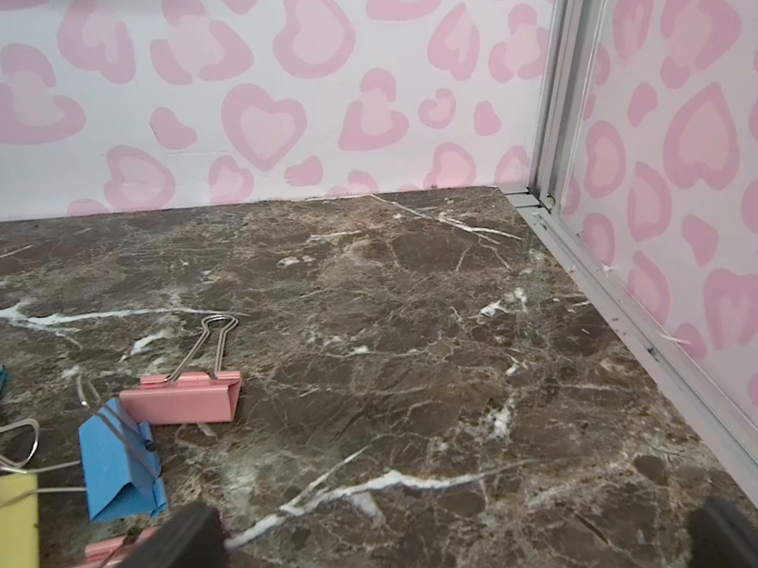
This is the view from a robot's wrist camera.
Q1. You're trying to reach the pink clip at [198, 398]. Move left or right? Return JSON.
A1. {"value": "left"}

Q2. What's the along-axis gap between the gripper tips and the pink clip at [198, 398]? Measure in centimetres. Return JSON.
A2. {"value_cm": 12.4}

